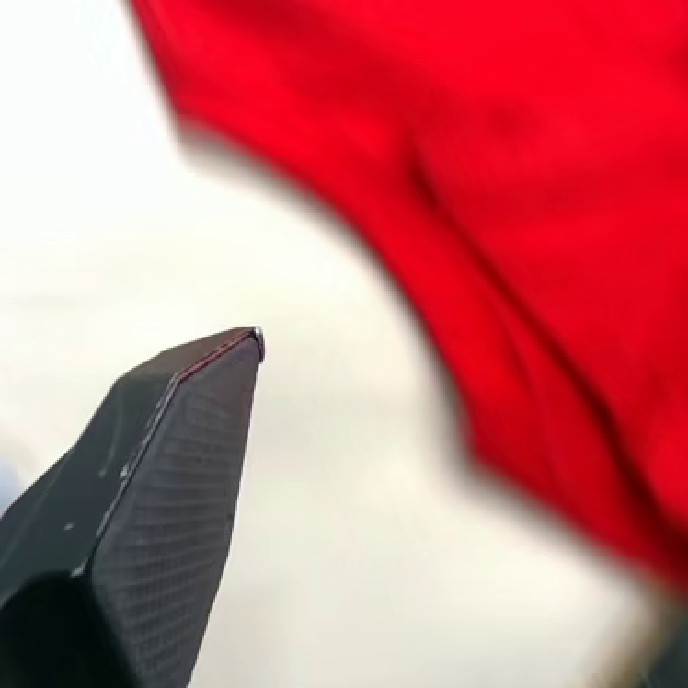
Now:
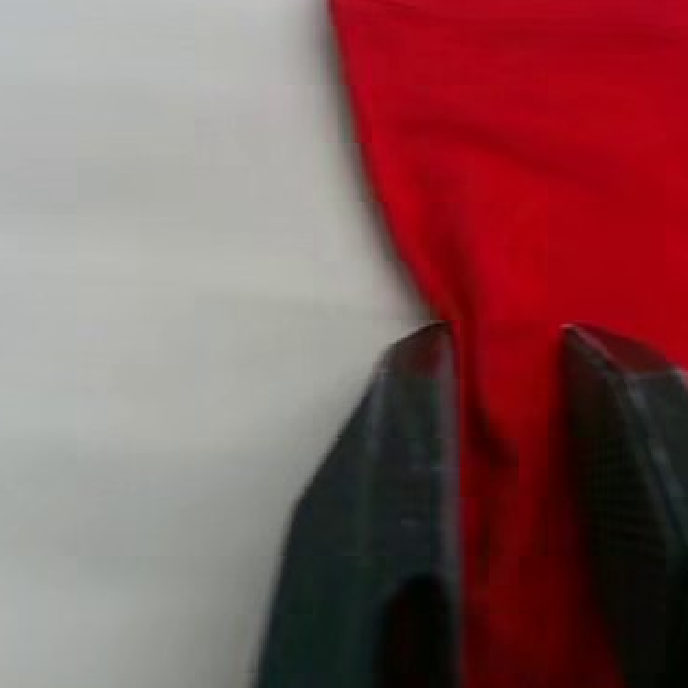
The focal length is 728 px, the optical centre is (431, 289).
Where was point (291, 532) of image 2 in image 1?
on the gripper
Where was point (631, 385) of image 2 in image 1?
on the gripper
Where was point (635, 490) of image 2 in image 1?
on the gripper
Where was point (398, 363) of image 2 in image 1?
on the gripper
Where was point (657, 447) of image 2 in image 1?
on the gripper
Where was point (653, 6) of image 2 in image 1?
out of view
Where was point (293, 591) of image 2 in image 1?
on the gripper
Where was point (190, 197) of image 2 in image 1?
out of view
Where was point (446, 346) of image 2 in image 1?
on the gripper
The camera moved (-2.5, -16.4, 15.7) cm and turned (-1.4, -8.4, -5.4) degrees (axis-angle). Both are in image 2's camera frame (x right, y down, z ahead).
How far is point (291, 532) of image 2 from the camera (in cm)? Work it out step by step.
Match in image 1: it moves with the camera, so can't triangulate
Estimated depth ≈ 6.2 cm
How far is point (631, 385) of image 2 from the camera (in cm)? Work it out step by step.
Match in image 1: it moves with the camera, so can't triangulate
Estimated depth ≈ 7.1 cm
